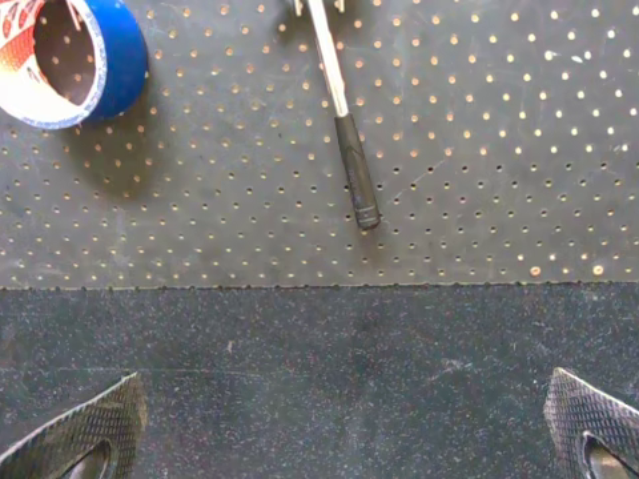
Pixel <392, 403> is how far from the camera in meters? About 0.271 m.
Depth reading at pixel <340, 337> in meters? I'd estimate 0.327 m.
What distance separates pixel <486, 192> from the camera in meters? 0.328 m.
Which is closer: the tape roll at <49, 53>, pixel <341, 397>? Closer: pixel <341, 397>
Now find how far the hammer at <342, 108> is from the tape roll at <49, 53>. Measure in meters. Just about 0.215 m.
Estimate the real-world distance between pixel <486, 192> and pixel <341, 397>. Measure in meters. Around 0.186 m.
